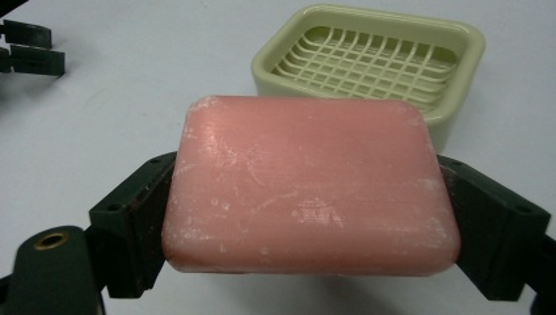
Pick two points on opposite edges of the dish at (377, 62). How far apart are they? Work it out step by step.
Actual span: about 12.0 cm
Edges: (276, 31), (466, 92)
Span in the image = sqrt((466 - 276)^2 + (92 - 31)^2) = 200 px
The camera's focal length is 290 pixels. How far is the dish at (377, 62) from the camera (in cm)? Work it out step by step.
Depth = focal length * actual span / span in the image = 290 * 12.0 / 200 = 17.4 cm
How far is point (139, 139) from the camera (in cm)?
21.2
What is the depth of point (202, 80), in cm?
23.6
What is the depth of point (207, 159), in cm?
7.5
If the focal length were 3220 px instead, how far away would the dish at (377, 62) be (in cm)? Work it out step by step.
Depth = focal length * actual span / span in the image = 3220 * 12.0 / 200 = 193.2 cm
